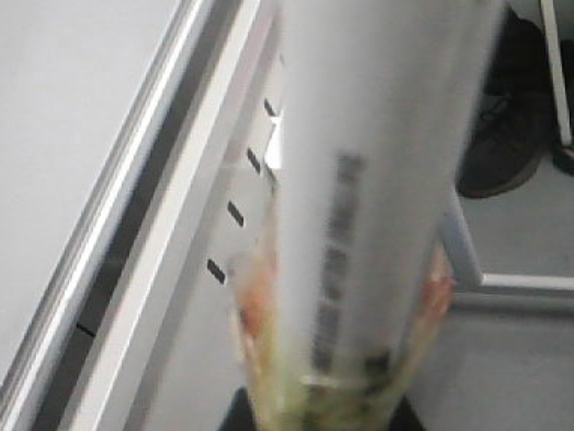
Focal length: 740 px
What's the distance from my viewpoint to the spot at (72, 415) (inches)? 12.6 in
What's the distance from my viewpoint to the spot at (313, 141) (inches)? 2.3 in
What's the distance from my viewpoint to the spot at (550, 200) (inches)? 46.0 in
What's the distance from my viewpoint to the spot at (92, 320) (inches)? 12.9 in
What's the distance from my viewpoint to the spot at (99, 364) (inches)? 13.2 in
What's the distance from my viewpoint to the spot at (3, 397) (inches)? 11.0 in
